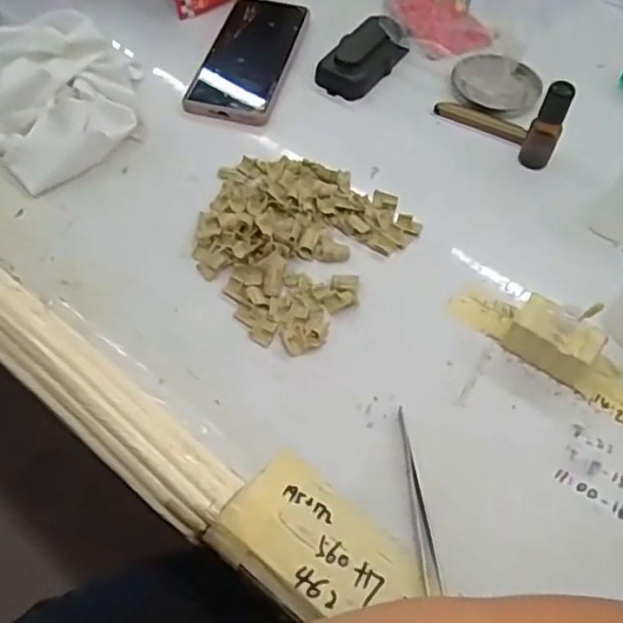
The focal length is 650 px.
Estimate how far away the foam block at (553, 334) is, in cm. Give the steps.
Endpoints: (514, 314), (595, 360)
Real size ≈ 6.0 cm
Size in the image = sqrt((595 - 514)^2 + (360 - 314)^2) = 93 px
Depth = focal length * real size / size in the image = 650 * 6.0 / 93 = 41.9 cm
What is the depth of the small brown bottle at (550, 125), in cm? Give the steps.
Endpoints: (569, 82), (528, 168)
Real size ≈ 7.5 cm
Size in the image = sqrt((569 - 528)^2 + (168 - 82)^2) = 95 px
Depth = focal length * real size / size in the image = 650 * 7.5 / 95 = 51.3 cm
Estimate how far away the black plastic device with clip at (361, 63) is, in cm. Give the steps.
Endpoints: (326, 90), (399, 25)
Real size ≈ 8.9 cm
Size in the image = sqrt((399 - 326)^2 + (90 - 25)^2) = 98 px
Depth = focal length * real size / size in the image = 650 * 8.9 / 98 = 59.0 cm
